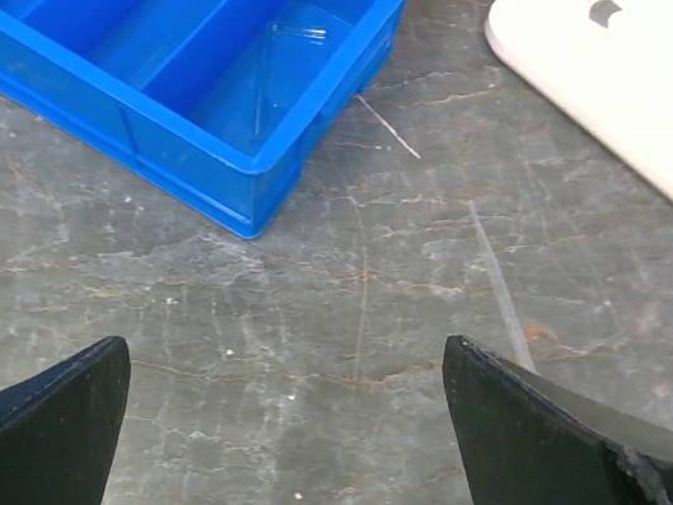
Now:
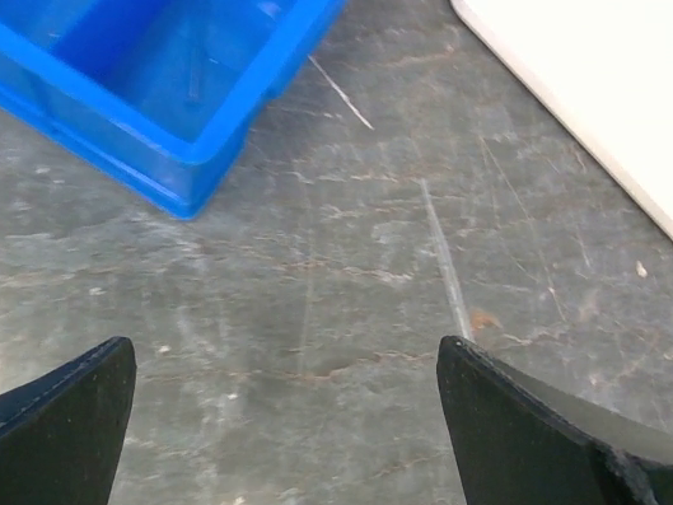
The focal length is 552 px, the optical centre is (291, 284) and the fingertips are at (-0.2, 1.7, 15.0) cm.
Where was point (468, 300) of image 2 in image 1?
[520, 311]
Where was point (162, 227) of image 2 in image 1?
[228, 245]
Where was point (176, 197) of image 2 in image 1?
[240, 217]
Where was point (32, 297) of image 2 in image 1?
[116, 305]
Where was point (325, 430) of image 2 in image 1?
[380, 432]
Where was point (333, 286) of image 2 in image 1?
[387, 298]
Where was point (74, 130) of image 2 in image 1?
[155, 161]
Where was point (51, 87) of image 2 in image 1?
[136, 113]
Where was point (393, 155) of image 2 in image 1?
[441, 180]
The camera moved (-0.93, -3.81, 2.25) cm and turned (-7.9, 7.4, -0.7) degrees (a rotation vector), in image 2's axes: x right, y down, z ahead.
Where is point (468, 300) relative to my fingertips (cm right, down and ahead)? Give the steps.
In image 1: (520, 311)
Lens distortion: small
With the camera's turn undone = (520, 311) rotated by (7.9, -7.4, 0.7) degrees = (441, 237)
Disparity in y = 237 - 300 = -63 px
Pixels from centre = 237 - 284 = -47 px
Depth = (focal length * move down - pixels from centre * move ahead) / disparity = (552 * (-3.81) - (-47) * 2.25) / (-63) = (-2103.12 - (-105.75)) / (-63) = -1997.37 / (-63) = 31.7 cm
Right of the camera = (x - centre x) * depth / focal length = (468 - 291) * 31.7 / 552 = 10.2 cm
Down from the camera = (y - centre y) * depth / focal length = (300 - 284) * 31.7 / 552 = 0.9 cm
Offset = (right, down, depth) - fingertips = (10.2, 0.9, 31.7) - (-0.2, 1.7, 15.0) = (10.4, -0.8, 16.7) cm
Would closing now pinch that exact spot? no
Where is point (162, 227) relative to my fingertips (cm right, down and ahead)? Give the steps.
In image 1: (228, 245)
Lens distortion: small
With the camera's turn undone = (228, 245) rotated by (7.9, -7.4, 0.7) degrees = (153, 164)
Disparity in y = 164 - 227 = -63 px
Pixels from centre = 164 - 284 = -120 px
Depth = (focal length * move down - pixels from centre * move ahead) / disparity = (552 * (-3.81) - (-120) * 2.25) / (-63) = (-2103.12 - (-270)) / (-63) = -1833.12 / (-63) = 29.1 cm
Right of the camera = (x - centre x) * depth / focal length = (162 - 291) * 29.1 / 552 = -6.8 cm
Down from the camera = (y - centre y) * depth / focal length = (227 - 284) * 29.1 / 552 = -3.0 cm
Offset = (right, down, depth) - fingertips = (-6.8, -3.0, 29.1) - (-0.2, 1.7, 15.0) = (-6.6, -4.7, 14.1) cm
Would closing now pinch that exact spot? no
